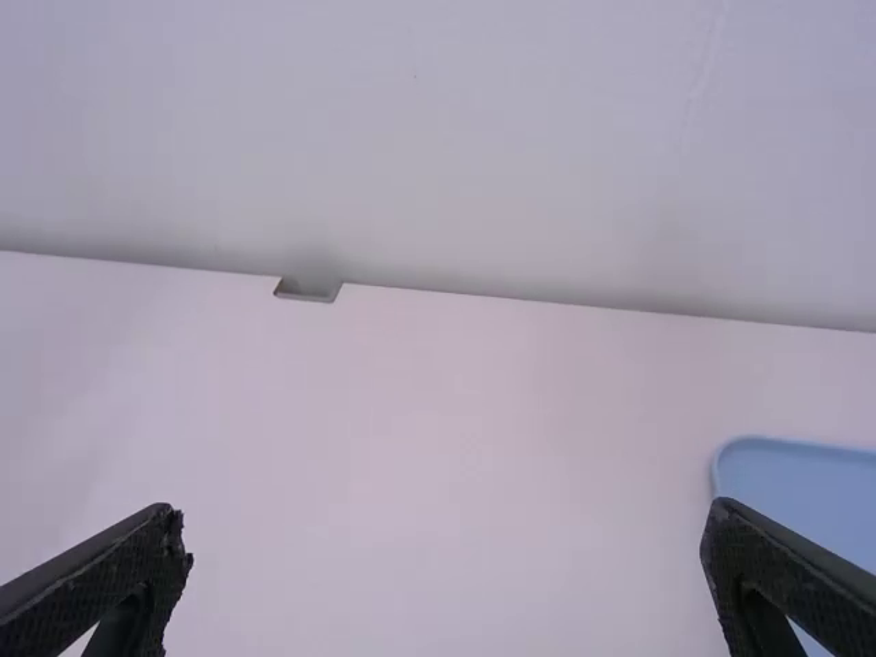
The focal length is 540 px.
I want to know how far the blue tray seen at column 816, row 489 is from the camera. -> 14 inches
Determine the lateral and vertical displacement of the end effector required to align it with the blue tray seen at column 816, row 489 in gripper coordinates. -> 10 inches to the right, then 7 inches down
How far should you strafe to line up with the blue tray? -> 10 inches to the right
